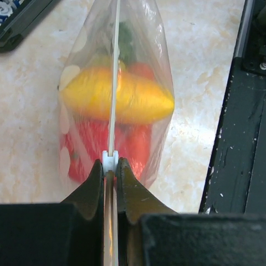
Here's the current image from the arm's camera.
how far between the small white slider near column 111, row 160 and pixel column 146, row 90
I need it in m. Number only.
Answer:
0.105
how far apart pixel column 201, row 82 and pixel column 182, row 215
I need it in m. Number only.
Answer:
0.413
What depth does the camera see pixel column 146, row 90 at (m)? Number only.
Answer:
0.221
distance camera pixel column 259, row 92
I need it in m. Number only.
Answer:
0.426
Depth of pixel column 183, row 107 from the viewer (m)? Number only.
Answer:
0.406
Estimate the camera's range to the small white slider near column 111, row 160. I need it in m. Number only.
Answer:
0.135
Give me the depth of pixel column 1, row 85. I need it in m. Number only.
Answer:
0.371
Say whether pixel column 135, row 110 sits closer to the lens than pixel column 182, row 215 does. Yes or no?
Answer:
No
